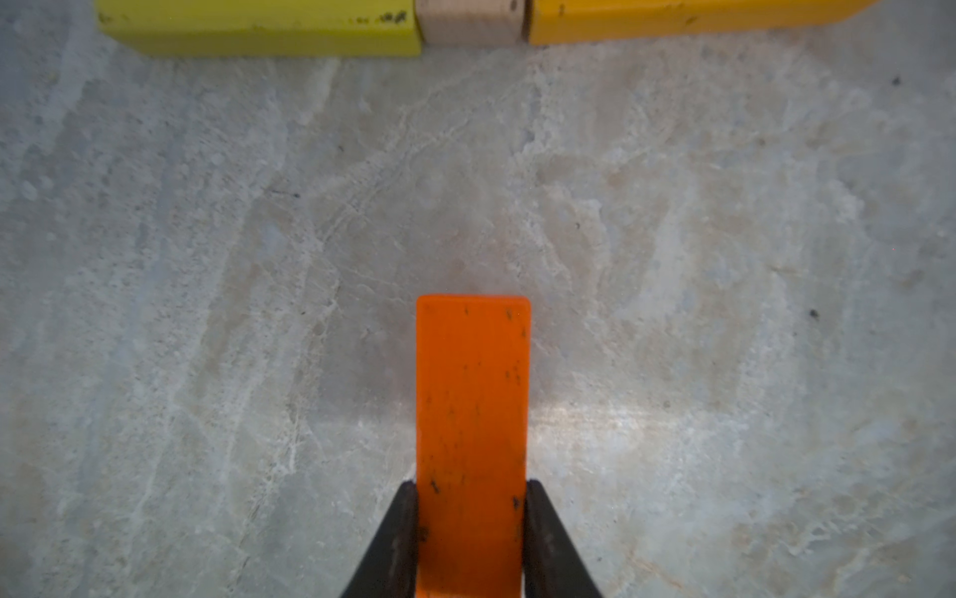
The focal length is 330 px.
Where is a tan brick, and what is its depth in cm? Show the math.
Position in the image: (469, 20)
Endpoints: (418, 23), (524, 23)
Size in pixels = 524 - 418 = 106 px
Real size ≈ 2.9 cm
Distance = focal length * real size / size in pixels = 330 * 2.9 / 106 = 9.0 cm
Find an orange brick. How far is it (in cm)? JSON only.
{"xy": [472, 394], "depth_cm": 8.3}
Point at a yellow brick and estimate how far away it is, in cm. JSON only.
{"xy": [259, 25], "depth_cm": 9.2}
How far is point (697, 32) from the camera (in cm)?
9.7
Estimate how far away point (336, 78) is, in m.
0.106
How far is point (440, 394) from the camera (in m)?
0.084
